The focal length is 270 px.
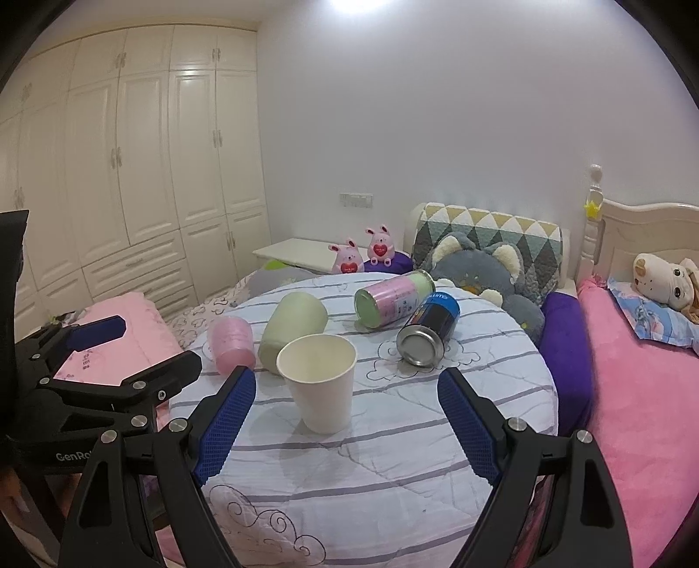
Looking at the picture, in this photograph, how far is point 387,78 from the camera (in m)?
1.05

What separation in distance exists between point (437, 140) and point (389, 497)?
1.35 meters

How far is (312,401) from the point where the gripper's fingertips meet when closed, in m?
0.11

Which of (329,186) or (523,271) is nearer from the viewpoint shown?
(523,271)

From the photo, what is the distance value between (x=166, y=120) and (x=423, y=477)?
2148mm

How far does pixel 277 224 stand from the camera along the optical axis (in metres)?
2.09

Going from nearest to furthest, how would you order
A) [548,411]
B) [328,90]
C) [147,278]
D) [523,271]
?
[548,411] < [523,271] < [328,90] < [147,278]

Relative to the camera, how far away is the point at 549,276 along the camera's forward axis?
81.1cm

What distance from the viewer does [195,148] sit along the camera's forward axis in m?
1.48

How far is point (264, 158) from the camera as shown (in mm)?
1890

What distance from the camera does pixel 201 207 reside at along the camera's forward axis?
167.7cm

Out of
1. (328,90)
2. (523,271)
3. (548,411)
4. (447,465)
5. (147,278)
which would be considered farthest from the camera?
(147,278)

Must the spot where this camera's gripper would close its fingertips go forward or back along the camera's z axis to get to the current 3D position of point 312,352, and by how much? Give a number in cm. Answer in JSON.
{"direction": "forward", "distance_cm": 14.0}

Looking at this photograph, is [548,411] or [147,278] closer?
[548,411]

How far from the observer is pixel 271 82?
152.3cm

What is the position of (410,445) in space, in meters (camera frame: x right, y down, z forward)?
(0.063, 0.141, 0.228)

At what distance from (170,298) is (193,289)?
0.668 feet

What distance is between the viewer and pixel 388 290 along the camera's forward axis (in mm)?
412

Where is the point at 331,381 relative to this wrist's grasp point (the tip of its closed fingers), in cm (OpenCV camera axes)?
(-1.2, 3.0, 8.1)

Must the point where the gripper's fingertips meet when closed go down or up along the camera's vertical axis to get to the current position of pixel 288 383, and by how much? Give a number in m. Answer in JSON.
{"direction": "down", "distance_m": 0.036}

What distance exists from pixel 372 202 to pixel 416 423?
139.4cm

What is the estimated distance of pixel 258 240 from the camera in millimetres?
2133

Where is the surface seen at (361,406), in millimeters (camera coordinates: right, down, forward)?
(19, 119, 282)

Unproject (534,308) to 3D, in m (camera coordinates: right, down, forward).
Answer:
(0.624, 0.031, 0.724)

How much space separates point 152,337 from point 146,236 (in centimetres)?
105.2

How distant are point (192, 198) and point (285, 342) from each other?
5.932ft

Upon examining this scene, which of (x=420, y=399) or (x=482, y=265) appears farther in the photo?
(x=482, y=265)
